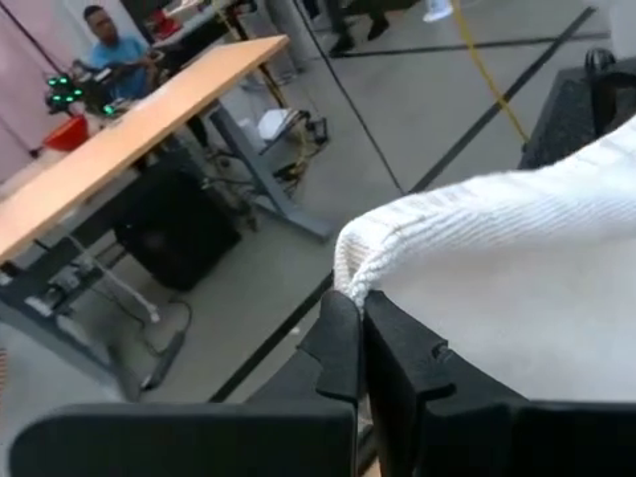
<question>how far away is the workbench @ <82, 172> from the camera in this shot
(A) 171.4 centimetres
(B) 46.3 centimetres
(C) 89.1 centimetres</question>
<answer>(A)</answer>
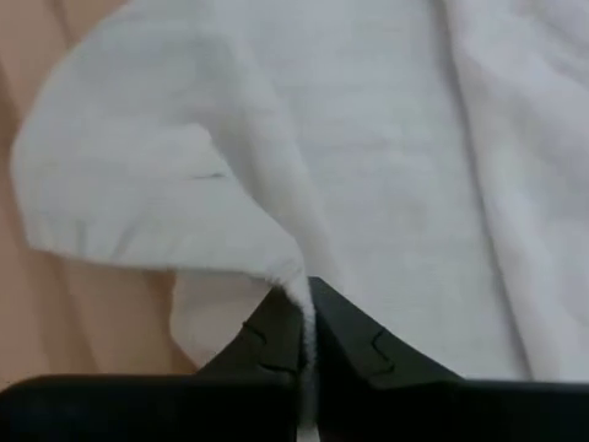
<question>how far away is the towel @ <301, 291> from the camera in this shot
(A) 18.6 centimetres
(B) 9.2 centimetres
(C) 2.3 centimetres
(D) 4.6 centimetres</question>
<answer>(B)</answer>
